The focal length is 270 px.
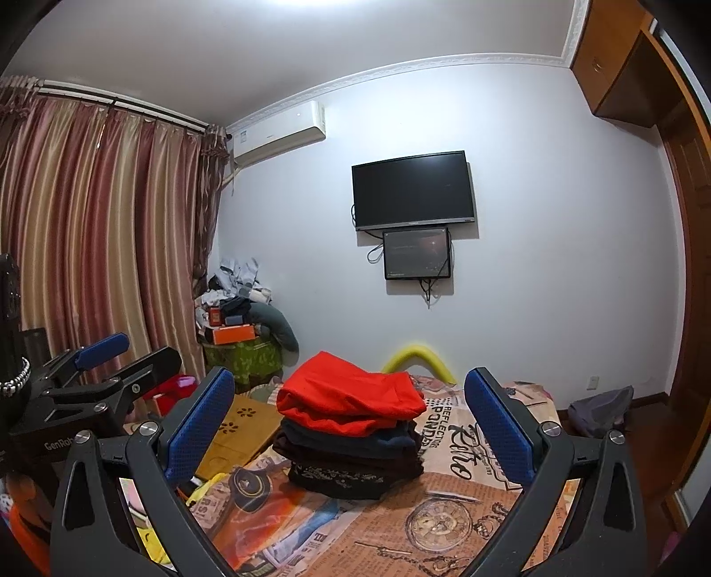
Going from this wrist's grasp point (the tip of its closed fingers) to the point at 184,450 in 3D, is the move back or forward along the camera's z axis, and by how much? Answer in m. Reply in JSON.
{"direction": "back", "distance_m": 0.053}

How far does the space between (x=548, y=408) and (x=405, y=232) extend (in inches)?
46.07

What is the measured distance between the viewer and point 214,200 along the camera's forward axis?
80.15 inches

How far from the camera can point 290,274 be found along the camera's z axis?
1.93 meters

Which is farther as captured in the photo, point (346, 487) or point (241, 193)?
point (241, 193)

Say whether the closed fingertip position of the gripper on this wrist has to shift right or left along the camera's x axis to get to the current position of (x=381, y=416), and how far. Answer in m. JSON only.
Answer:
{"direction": "right", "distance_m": 0.056}

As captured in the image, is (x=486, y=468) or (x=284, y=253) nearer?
(x=486, y=468)

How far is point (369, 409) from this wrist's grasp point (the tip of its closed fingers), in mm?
309

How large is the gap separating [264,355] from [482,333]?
1436mm

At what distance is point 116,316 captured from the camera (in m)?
1.23

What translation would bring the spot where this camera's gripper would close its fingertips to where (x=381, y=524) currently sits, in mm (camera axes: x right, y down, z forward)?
(64, 382, 235)

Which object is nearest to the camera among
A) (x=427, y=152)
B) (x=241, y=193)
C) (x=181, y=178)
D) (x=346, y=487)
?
(x=346, y=487)

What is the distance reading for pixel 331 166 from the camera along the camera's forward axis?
173.1 cm

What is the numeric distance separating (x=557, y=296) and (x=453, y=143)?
1.11 m

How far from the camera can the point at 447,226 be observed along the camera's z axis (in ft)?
4.86

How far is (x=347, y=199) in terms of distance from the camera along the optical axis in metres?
1.71

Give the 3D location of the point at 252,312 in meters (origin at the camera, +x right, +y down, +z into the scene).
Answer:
(-0.606, 0.113, 1.698)

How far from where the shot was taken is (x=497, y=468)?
0.48 meters

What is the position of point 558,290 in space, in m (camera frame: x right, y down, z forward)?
(1.239, -0.025, 1.245)

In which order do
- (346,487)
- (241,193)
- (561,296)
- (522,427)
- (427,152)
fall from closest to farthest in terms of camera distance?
(522,427), (346,487), (561,296), (427,152), (241,193)

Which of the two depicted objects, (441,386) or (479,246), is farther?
(479,246)

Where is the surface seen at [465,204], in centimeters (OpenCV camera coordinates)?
(67.3, -50.5, 137.4)

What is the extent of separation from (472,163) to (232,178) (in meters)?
1.90

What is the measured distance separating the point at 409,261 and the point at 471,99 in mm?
1202

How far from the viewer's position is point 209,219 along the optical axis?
2.02m

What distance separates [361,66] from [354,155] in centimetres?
73.5

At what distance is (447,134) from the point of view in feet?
4.64
